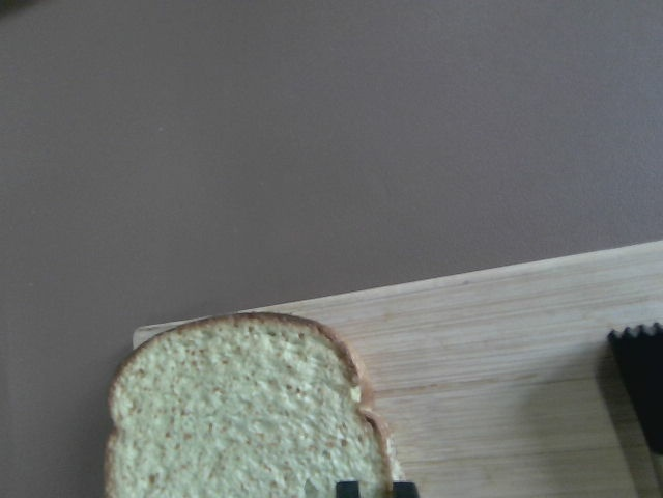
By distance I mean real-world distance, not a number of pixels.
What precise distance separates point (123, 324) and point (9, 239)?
0.298 feet

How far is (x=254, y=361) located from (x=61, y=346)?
0.141m

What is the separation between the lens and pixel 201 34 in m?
0.247

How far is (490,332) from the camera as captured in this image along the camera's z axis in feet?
0.560

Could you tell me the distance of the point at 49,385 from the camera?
0.783ft

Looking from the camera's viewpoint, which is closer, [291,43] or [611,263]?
[611,263]

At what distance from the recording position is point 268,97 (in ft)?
0.755

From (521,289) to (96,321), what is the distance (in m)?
0.197

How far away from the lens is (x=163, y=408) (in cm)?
16.0

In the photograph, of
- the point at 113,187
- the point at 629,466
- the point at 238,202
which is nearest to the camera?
the point at 629,466

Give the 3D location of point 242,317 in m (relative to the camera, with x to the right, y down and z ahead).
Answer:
(-0.030, 0.024, 0.160)

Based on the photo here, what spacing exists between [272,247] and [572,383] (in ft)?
0.425

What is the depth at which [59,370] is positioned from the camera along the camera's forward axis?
0.238m

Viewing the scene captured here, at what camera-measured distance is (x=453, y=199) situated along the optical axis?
7.80 inches

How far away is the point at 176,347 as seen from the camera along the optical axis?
16.3 centimetres

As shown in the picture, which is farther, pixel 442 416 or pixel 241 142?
pixel 241 142

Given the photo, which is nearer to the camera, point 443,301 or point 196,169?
point 443,301

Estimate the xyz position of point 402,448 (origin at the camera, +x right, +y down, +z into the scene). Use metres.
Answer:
(0.025, 0.072, 0.172)

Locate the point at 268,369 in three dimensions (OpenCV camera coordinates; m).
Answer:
(-0.020, 0.039, 0.153)

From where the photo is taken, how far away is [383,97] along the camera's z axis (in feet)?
0.703

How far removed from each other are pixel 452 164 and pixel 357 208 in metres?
0.044

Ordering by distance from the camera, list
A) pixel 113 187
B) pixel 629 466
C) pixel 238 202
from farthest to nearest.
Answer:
pixel 113 187 → pixel 238 202 → pixel 629 466

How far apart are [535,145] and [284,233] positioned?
0.366ft
